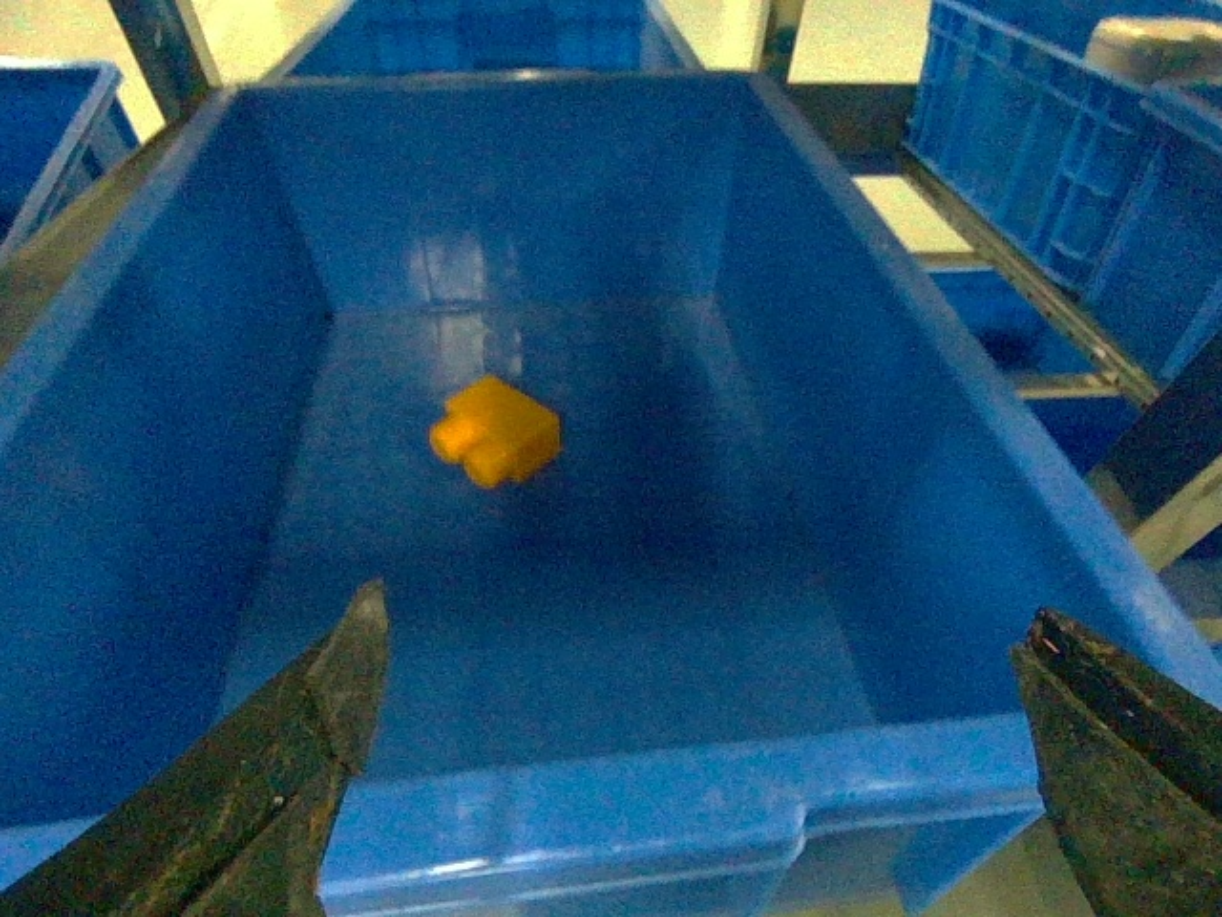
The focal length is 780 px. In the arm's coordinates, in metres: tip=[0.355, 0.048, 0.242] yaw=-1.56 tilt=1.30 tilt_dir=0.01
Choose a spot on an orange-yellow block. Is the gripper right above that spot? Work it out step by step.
Orange-yellow block: pixel (495, 430)
Going straight down, the gripper lands at: (675, 849)
Gap right in the image ≈ -0.086 m
Gap up in the image ≈ 0.281 m
Image right, in the arm's axes = (cos(yaw), sin(yaw)) = (cos(-1.56), sin(-1.56)) = (0.011, -1.000)
Image up, in the arm's axes = (-sin(yaw), cos(yaw)) = (1.000, 0.011)
Move = gap right × image right + gap up × image up = -0.086 × (0.011, -1.000) + 0.281 × (1.000, 0.011) = (0.280, 0.089) m
Goal = tip + move = (0.355, 0.048) + (0.280, 0.089) = (0.635, 0.137) m
Length of the move = √(0.280² + 0.089²) = 0.294 m
Lined up (within 0.02 m)? 0.294 ≥ 0.02, so no
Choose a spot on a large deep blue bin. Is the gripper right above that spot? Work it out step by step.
Large deep blue bin: pixel (575, 810)
Going straight down, the gripper lands at: (675, 849)
Gap right in the image ≈ -0.020 m
Gap up in the image ≈ 0.007 m
Image right, in the arm's axes = (cos(yaw), sin(yaw)) = (cos(-1.56), sin(-1.56)) = (0.011, -1.000)
Image up, in the arm's axes = (-sin(yaw), cos(yaw)) = (1.000, 0.011)
Move = gap right × image right + gap up × image up = -0.020 × (0.011, -1.000) + 0.007 × (1.000, 0.011) = (0.007, 0.020) m
Goal = tip + move = (0.355, 0.048) + (0.007, 0.020) = (0.362, 0.068) m
Length of the move = √(0.007² + 0.020²) = 0.021 m
Lined up (within 0.02 m)? 0.021 ≥ 0.02, so no
